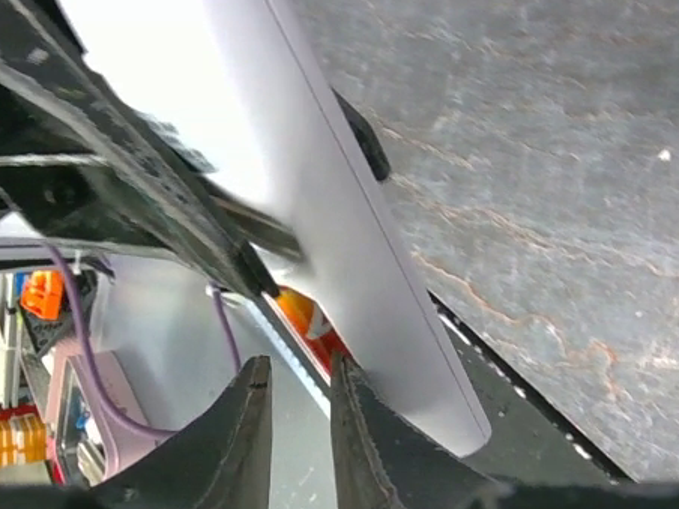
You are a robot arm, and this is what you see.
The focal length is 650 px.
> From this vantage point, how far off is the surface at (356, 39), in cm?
42.3 cm from the camera.
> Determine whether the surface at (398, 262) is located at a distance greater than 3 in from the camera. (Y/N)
Y
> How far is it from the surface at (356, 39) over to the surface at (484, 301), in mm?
Around 190 mm, point to point.
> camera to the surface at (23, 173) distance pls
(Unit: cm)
About 14.8 cm from the camera.
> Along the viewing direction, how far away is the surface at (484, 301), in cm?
It's roughly 34.8 cm from the lens.
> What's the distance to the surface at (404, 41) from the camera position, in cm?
The depth is 38.9 cm.
